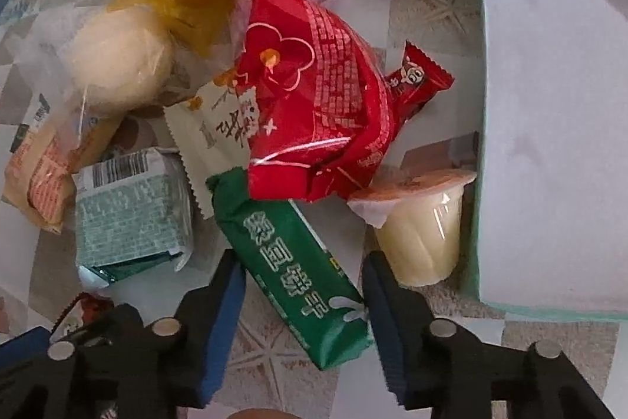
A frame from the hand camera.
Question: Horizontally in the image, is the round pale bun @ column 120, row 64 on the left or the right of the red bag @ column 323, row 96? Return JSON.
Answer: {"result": "left"}

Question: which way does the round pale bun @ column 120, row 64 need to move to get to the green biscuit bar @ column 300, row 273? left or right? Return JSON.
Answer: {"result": "right"}

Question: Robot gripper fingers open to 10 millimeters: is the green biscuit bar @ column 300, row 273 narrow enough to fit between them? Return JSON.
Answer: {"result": false}

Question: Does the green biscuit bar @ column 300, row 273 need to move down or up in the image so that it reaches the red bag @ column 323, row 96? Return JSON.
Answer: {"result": "up"}

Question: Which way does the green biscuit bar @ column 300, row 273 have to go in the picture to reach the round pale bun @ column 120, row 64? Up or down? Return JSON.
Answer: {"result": "up"}

